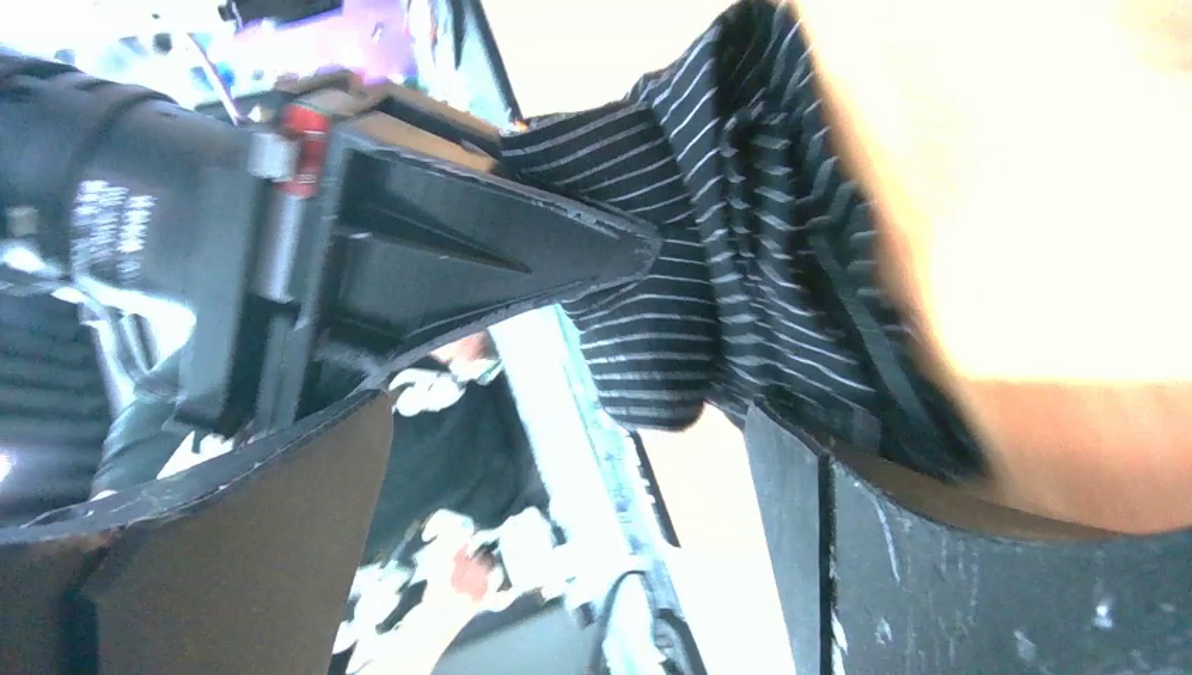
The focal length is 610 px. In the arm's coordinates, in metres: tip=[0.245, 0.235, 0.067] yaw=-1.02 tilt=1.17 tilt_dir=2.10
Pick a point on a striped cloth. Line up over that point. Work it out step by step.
Striped cloth: at (759, 310)
Where the gripper would land: (666, 371)
Error right in the picture ≈ 0.011 m
Error up in the picture ≈ 0.027 m
Picture right, in the arm's axes = (cos(yaw), sin(yaw)) = (cos(-1.02), sin(-1.02)) = (0.523, -0.852)
Picture up, in the arm's axes = (-sin(yaw), cos(yaw)) = (0.852, 0.523)
Move = error right · picture right + error up · picture up = 0.011 · (0.523, -0.852) + 0.027 · (0.852, 0.523) = (0.029, 0.005) m
Goal = tip + move = (0.245, 0.235) + (0.029, 0.005) = (0.274, 0.240) m
Length of the move = √(0.029² + 0.005²) = 0.029 m
Lined up already (within 0.02 m)? 0.029 ≥ 0.02, so no
